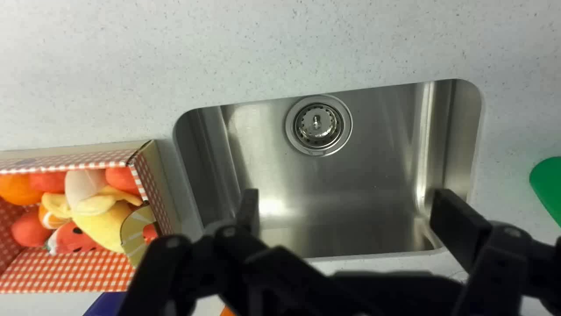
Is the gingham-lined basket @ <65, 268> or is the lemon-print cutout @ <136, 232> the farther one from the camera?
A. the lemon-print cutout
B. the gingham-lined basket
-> B
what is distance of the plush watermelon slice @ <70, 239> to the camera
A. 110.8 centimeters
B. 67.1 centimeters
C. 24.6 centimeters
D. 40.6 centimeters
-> D
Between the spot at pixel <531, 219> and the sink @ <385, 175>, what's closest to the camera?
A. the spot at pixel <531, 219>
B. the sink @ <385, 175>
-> A
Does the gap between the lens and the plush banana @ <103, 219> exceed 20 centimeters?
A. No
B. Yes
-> B
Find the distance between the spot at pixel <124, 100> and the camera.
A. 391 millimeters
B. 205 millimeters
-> A
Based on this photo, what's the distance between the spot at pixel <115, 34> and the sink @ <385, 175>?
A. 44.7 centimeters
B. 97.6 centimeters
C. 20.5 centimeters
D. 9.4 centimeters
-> A
